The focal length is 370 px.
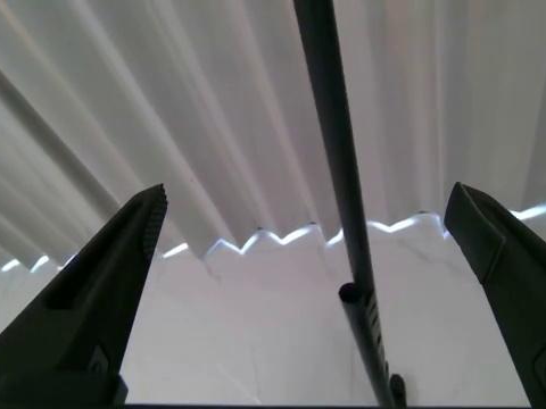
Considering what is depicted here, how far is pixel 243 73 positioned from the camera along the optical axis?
85.6 centimetres

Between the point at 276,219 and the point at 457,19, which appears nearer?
the point at 457,19

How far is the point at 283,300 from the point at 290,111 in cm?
59.2

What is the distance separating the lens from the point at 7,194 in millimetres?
1285

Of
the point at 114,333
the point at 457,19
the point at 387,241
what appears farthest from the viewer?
the point at 387,241

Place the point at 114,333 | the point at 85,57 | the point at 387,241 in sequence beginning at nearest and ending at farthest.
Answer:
the point at 114,333 < the point at 85,57 < the point at 387,241

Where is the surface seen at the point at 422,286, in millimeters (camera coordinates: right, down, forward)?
(446, 247, 1088)

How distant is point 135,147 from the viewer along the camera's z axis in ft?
3.503

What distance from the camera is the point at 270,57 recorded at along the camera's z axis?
81.7 centimetres

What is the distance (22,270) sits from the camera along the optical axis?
1587 mm

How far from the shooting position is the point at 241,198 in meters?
1.223

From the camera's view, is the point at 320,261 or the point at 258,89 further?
the point at 320,261

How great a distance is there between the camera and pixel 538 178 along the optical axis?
1051mm

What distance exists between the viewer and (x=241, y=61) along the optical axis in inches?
32.93

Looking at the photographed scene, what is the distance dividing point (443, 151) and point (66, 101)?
99.9 cm

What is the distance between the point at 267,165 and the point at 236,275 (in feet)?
1.414

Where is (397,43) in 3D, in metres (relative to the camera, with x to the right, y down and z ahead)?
(0.259, -0.334, 0.762)

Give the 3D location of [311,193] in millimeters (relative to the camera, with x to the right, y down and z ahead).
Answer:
(118, -31, 1142)

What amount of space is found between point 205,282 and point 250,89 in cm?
71.2

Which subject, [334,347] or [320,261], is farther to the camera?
[320,261]

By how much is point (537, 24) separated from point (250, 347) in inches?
41.19

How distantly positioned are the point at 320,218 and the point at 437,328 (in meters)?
0.470

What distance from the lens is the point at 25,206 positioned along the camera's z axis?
4.325 ft
